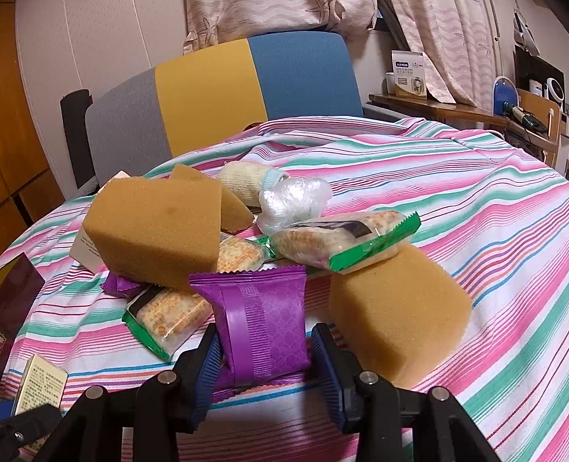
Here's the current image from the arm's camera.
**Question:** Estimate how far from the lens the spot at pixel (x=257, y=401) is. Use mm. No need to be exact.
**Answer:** 94 mm

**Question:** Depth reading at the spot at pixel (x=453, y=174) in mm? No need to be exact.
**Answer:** 272 mm

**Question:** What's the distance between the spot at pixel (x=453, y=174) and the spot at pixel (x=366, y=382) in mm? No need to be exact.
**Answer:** 312 mm

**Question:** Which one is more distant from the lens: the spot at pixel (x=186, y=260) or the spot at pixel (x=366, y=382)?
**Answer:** the spot at pixel (x=186, y=260)

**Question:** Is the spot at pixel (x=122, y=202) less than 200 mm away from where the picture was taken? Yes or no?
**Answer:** yes

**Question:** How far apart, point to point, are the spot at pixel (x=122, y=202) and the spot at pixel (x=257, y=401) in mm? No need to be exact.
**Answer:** 124 mm

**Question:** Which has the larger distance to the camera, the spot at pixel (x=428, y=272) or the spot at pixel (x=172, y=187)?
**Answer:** the spot at pixel (x=172, y=187)

